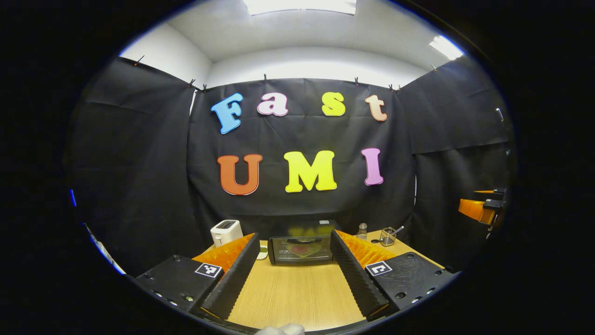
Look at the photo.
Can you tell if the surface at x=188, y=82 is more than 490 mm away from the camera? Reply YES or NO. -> YES
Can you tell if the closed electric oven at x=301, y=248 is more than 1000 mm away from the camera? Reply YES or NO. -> NO
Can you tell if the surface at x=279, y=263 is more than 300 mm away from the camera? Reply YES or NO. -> YES
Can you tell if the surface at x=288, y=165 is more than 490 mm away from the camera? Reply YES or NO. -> YES
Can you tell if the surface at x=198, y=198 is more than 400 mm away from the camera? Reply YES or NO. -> YES
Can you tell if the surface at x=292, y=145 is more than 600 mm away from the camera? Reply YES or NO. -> YES
